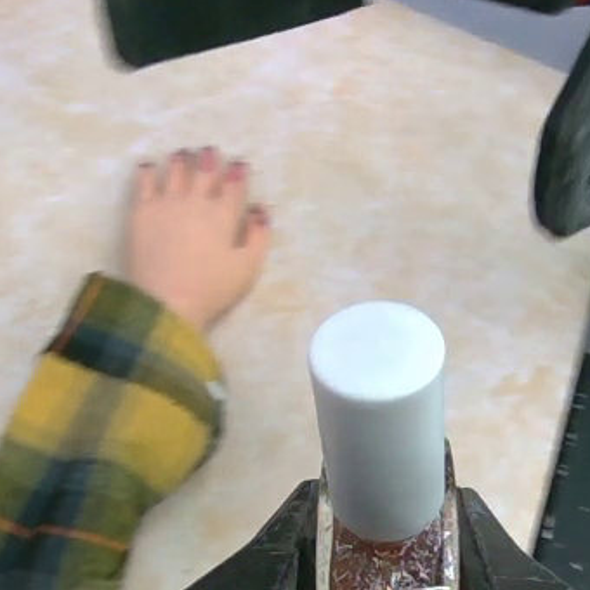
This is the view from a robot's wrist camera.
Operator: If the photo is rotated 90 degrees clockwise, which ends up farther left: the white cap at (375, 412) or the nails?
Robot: the white cap
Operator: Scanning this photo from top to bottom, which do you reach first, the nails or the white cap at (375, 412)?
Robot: the nails
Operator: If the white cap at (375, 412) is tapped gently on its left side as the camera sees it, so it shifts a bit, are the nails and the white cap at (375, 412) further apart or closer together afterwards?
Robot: further apart
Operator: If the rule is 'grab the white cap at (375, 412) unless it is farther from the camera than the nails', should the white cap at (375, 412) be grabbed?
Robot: yes
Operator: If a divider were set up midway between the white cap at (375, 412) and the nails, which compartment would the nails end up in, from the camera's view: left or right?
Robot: left
